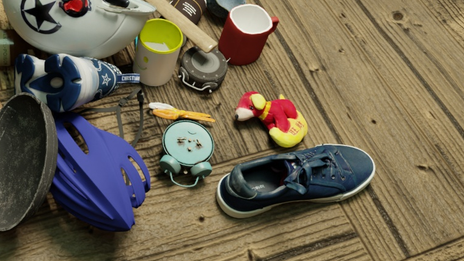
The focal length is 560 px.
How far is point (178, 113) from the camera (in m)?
1.02
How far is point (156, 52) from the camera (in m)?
1.02
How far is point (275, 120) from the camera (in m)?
1.00
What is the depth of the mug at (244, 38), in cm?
113.3
